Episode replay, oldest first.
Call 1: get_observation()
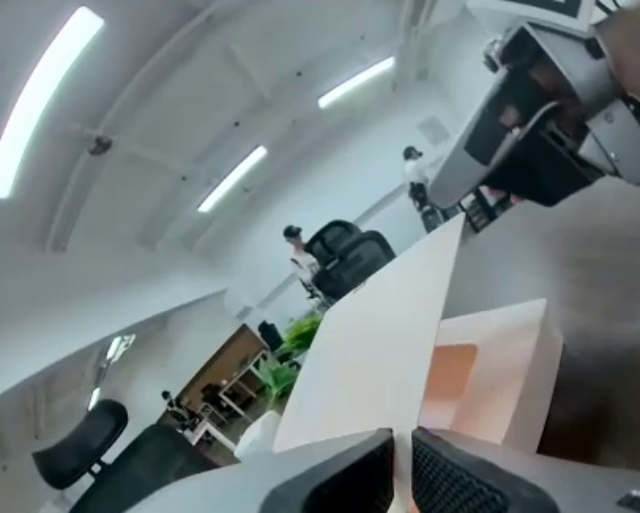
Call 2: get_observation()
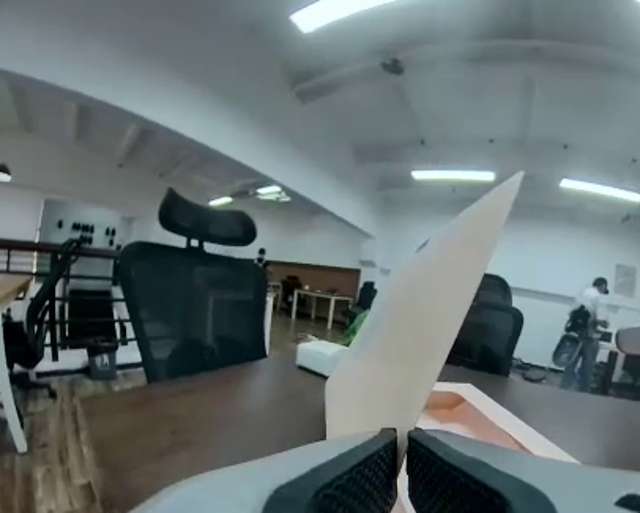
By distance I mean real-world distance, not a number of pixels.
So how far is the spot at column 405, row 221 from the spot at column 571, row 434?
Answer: Approximately 4.74 meters
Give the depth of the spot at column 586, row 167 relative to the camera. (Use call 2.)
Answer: Approximately 2.08 meters
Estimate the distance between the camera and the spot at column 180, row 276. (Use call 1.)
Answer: Approximately 3.91 meters
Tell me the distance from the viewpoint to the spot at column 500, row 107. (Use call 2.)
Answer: Approximately 2.25 meters
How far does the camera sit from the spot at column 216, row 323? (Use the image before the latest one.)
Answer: Approximately 4.76 meters
